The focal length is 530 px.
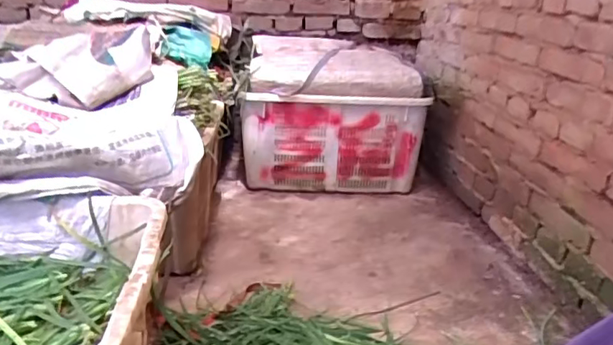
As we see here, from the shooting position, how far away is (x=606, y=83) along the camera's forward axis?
1.08 m

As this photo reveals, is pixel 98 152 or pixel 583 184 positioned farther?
pixel 583 184

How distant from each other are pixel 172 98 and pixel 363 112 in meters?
0.59

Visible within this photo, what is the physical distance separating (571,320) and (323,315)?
1.784 ft

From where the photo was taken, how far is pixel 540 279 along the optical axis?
4.193 feet

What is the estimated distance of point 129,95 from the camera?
48.90 inches

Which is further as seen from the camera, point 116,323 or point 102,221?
point 102,221

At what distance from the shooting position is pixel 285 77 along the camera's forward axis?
149.4 centimetres

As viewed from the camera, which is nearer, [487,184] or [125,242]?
[125,242]

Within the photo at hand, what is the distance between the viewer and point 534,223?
1308 mm

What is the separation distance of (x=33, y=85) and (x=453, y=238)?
1.16 meters

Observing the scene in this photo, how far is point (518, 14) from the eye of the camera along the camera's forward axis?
143.0cm

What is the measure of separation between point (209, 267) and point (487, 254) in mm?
741

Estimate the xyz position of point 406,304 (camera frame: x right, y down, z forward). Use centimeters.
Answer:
(23.2, 30.5, 123.2)

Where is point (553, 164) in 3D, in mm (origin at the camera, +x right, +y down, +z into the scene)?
(569, -19, 1225)

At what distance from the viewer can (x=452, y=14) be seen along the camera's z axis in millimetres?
1781

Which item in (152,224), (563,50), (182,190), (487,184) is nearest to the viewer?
(152,224)

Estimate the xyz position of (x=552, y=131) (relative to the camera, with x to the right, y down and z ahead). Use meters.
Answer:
(0.570, -0.094, 1.234)

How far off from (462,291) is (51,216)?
2.972 feet

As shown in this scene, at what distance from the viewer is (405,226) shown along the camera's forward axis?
1.55m

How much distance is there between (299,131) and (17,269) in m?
0.87

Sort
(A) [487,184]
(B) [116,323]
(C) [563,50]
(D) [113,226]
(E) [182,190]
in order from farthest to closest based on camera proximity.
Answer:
(A) [487,184], (C) [563,50], (E) [182,190], (D) [113,226], (B) [116,323]

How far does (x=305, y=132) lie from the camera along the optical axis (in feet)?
5.21
